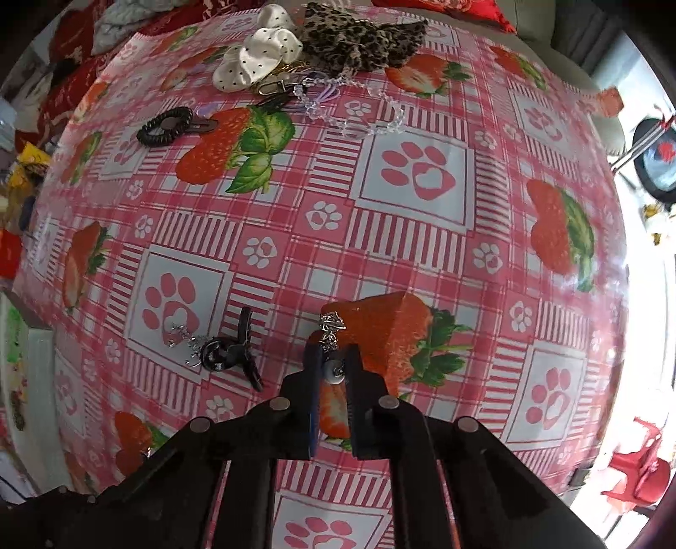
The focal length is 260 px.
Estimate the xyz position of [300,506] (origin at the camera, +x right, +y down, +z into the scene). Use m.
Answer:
(-0.019, 0.132, 0.115)

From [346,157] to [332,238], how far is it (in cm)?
5.6

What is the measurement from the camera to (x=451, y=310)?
129mm

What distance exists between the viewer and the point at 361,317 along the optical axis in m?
0.13

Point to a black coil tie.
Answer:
(167,126)

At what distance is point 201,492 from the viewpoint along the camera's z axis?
0.04 meters

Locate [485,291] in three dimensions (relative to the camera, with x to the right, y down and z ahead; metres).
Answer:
(0.087, 0.002, 0.129)

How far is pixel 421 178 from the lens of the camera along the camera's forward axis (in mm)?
142

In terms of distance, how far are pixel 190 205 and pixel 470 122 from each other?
0.21 metres

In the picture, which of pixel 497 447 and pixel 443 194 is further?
pixel 443 194

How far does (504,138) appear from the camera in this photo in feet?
0.48

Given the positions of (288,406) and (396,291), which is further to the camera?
(396,291)

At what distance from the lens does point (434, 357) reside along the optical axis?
0.413ft

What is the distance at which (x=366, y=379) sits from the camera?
0.09m

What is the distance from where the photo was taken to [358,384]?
8.3 cm

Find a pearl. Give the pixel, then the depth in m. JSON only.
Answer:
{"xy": [330, 338], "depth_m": 0.129}

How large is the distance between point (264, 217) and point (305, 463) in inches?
5.60

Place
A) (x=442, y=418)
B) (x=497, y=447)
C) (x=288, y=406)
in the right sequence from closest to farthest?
(x=497, y=447) < (x=288, y=406) < (x=442, y=418)

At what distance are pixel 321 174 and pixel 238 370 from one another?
0.12 meters
